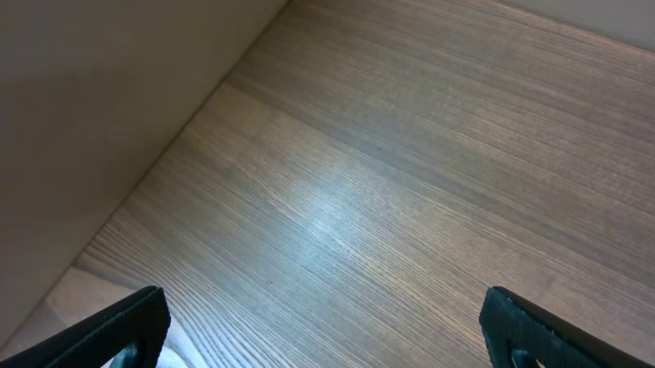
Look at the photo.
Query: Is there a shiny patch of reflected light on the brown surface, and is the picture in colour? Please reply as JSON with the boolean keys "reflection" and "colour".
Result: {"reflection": true, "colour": true}
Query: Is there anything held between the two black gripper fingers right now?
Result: No, nothing visible
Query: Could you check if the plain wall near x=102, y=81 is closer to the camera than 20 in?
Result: yes
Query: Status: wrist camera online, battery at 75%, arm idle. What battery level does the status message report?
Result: 75%
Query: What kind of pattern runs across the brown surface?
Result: It has a streaky wood-grain pattern of fine, roughly parallel lines.
